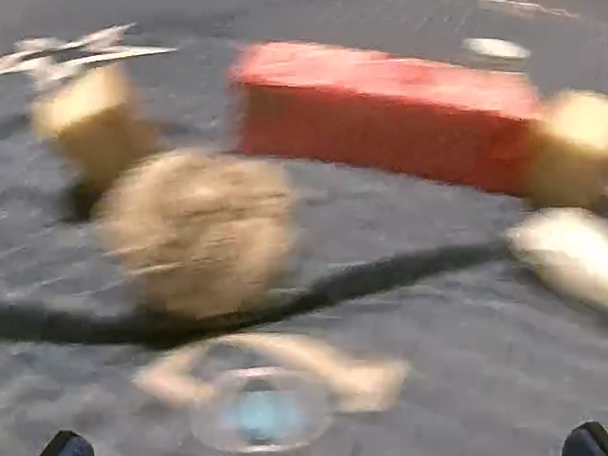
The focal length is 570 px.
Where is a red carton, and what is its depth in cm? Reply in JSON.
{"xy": [457, 125], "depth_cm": 23.0}
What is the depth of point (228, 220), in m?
0.162
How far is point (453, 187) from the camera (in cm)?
23.7
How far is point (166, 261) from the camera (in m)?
0.159
